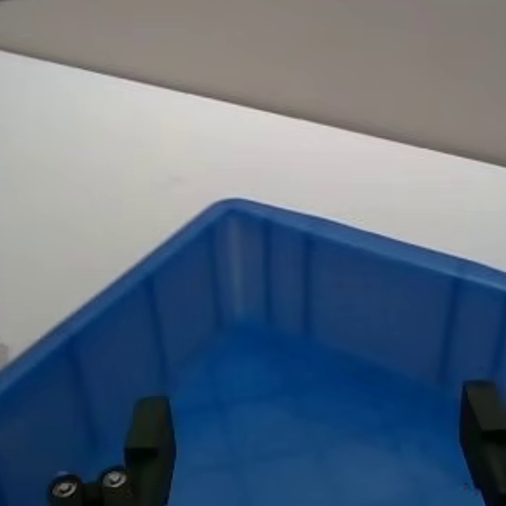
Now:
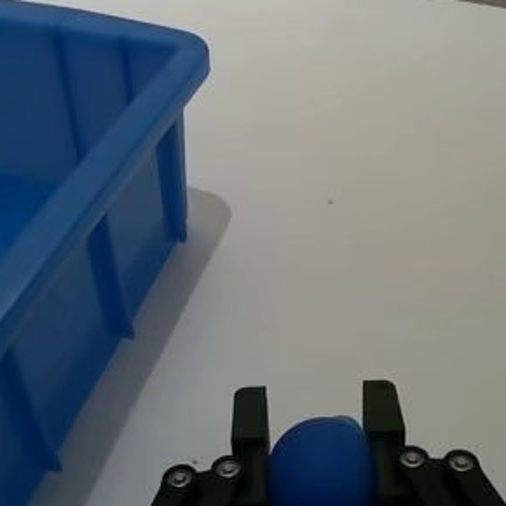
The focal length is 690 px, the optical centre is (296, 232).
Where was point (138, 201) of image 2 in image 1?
out of view
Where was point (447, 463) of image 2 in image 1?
on the gripper
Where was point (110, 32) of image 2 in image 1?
[502, 288]
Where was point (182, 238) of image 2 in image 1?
out of view
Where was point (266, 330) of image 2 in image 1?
out of view
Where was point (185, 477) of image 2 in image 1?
on the gripper
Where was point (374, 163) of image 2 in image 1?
out of view
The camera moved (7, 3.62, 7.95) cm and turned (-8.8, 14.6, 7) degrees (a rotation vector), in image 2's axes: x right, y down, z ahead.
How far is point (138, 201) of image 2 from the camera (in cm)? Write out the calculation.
Same point in image 1: out of view, so can't triangulate
Depth ≈ 20.9 cm
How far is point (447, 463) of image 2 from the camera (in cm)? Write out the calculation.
Same point in image 1: it moves with the camera, so can't triangulate
Depth ≈ 14.6 cm
